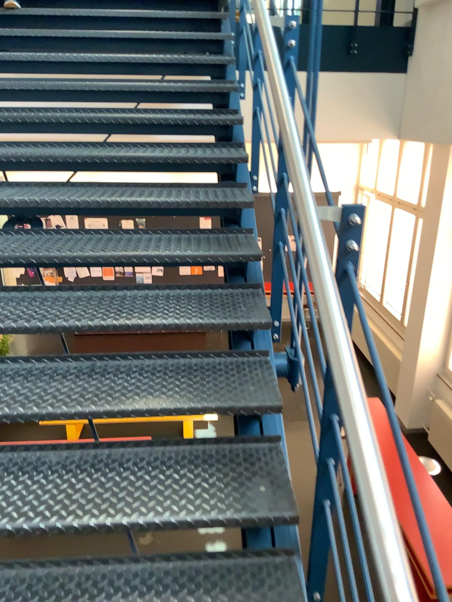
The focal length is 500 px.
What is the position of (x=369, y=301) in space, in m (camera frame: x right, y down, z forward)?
(0.33, 0.02, 1.15)

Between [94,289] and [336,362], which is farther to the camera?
[94,289]

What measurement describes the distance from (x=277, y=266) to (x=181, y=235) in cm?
51

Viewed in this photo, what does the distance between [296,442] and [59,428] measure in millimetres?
756

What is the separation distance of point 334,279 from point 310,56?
88 cm

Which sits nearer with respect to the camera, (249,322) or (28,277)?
(249,322)

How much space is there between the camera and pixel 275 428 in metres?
1.71

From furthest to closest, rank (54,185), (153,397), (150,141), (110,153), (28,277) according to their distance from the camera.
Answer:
(150,141) → (110,153) → (54,185) → (28,277) → (153,397)

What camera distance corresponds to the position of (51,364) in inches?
71.0

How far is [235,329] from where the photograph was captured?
1.90 meters

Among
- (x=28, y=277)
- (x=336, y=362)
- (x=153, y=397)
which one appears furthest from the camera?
(x=28, y=277)

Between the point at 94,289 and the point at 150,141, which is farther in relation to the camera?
the point at 150,141

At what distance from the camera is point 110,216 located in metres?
2.23

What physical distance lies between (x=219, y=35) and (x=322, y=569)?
3.30 meters

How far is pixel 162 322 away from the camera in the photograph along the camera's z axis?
1.81 m

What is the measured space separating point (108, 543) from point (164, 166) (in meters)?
1.78

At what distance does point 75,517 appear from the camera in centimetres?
136

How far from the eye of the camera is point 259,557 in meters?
1.41

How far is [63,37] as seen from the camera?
3408mm

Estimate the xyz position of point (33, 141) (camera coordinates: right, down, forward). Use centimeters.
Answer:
(-101, -81, 263)

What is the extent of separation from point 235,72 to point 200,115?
46 cm

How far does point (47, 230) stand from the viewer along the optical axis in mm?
2174

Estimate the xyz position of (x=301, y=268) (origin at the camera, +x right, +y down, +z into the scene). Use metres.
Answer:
(0.25, -0.09, 1.62)
